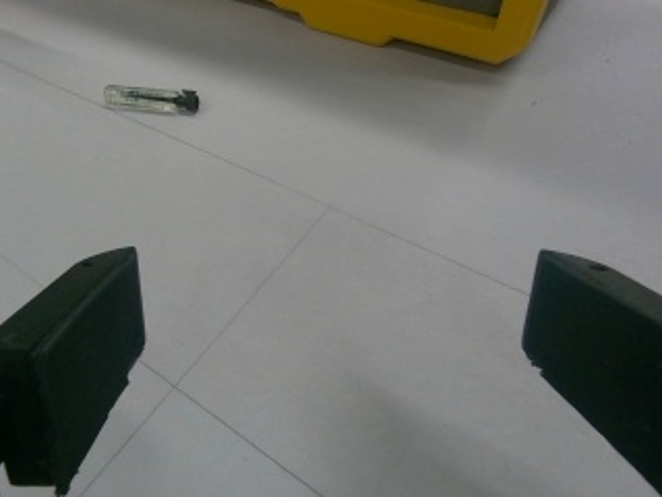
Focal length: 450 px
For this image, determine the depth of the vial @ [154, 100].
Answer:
The depth is 0.227 meters.
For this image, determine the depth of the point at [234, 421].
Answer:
The depth is 0.136 meters.
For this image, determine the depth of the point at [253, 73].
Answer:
The depth is 0.254 meters.
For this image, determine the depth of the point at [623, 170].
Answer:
The depth is 0.207 meters.
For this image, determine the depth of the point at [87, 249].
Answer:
The depth is 0.176 meters.
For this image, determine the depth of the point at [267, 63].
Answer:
The depth is 0.261 meters.
